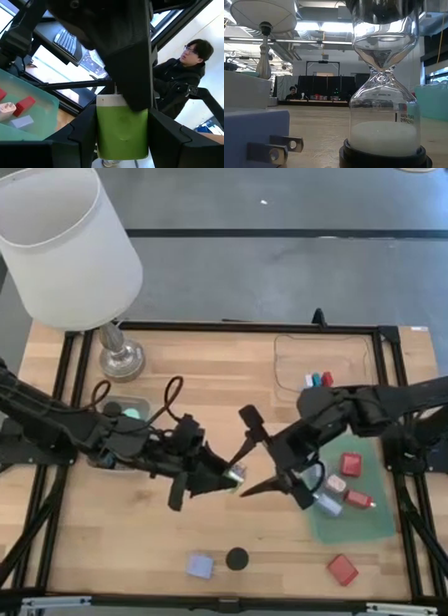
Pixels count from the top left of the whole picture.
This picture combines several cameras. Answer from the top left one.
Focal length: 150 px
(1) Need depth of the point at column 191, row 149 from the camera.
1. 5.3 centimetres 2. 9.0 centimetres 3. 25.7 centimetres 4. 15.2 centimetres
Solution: 1
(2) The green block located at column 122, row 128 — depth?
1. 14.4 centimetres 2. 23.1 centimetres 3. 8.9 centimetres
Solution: 3
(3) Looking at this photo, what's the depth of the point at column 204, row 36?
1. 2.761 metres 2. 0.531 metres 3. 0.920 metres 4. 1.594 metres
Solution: 1
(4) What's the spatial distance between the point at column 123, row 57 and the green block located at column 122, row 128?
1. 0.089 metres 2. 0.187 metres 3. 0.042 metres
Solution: 3
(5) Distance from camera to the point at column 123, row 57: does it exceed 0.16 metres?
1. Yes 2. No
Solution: 2
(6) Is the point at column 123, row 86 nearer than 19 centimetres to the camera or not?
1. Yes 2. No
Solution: 1
